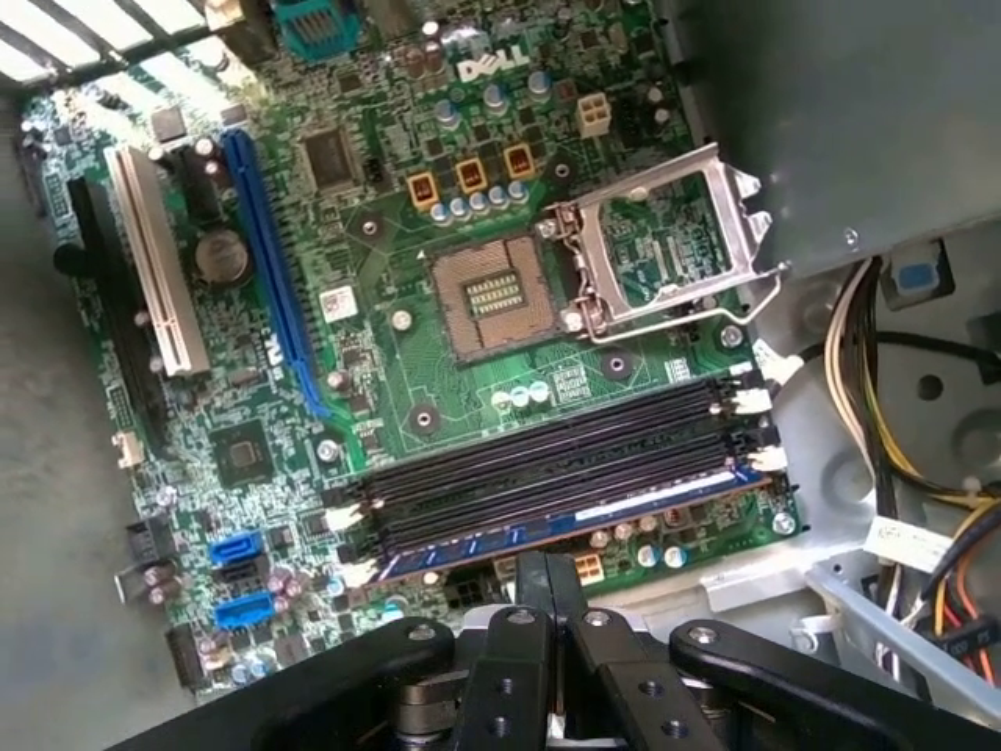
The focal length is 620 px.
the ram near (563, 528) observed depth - 19.9 centimetres
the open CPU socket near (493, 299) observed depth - 23.0 centimetres
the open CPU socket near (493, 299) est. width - 4.0 centimetres
